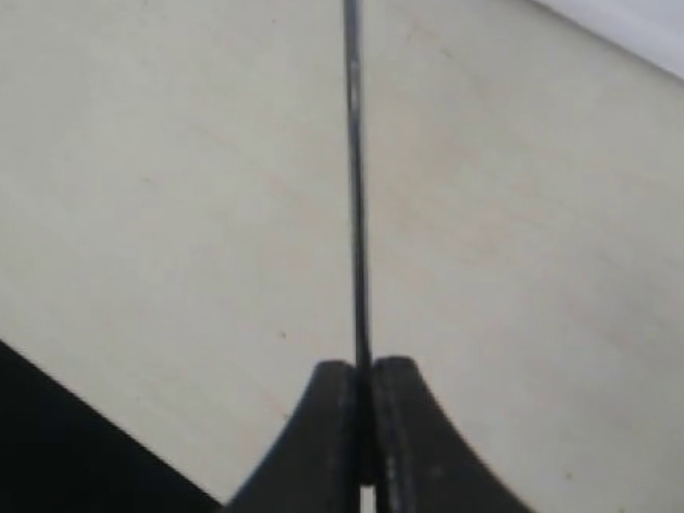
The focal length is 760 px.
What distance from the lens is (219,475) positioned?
233 millimetres

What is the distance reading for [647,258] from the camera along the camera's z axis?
17.9 centimetres

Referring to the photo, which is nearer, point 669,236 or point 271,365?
point 669,236

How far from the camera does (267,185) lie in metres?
0.20

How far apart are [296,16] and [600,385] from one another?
0.394ft

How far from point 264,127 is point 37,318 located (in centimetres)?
9.9

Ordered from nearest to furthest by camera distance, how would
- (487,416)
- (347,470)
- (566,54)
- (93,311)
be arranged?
(347,470)
(566,54)
(487,416)
(93,311)

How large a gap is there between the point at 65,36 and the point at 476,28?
11.6 cm

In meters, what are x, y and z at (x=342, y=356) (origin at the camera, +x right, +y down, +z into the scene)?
(0.000, 0.027, 0.211)

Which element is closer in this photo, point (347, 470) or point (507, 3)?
point (347, 470)

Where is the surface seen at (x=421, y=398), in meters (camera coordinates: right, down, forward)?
(0.011, 0.019, 0.101)

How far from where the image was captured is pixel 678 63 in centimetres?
16.0

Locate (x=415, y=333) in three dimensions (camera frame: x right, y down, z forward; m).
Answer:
(0.019, 0.020, 0.202)

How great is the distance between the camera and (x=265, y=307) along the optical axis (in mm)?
215

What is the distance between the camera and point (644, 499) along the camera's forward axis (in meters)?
0.19

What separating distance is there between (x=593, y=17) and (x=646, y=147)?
32 millimetres

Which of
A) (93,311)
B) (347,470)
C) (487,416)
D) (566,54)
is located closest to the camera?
(347,470)

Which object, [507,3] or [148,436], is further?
[148,436]

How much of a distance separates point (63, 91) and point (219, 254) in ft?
0.21

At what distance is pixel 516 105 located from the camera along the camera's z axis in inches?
7.08

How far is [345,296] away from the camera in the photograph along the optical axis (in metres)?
0.21

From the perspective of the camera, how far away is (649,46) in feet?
0.53

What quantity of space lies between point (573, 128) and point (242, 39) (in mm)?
88
